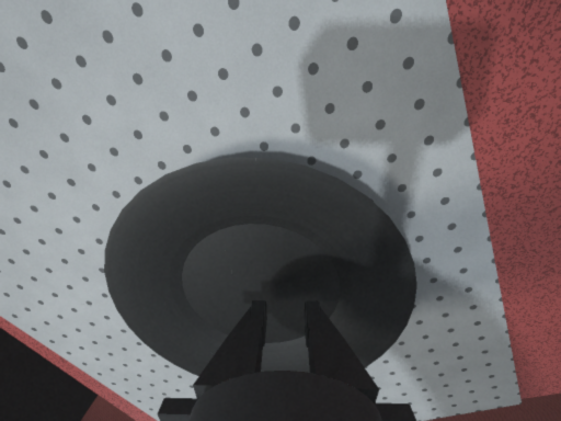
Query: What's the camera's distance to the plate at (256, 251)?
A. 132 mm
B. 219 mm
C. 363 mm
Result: A.
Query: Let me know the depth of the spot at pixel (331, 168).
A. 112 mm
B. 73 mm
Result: A.
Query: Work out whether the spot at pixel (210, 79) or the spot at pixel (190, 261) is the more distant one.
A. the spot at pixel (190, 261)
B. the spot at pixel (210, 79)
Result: A.
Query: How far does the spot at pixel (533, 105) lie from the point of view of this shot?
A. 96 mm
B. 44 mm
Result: A.
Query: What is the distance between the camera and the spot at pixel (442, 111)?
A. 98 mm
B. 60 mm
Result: A.
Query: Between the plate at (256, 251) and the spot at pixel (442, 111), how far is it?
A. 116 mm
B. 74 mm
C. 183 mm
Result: A.
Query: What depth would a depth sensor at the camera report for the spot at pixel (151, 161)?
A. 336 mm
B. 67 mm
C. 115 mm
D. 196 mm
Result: C.
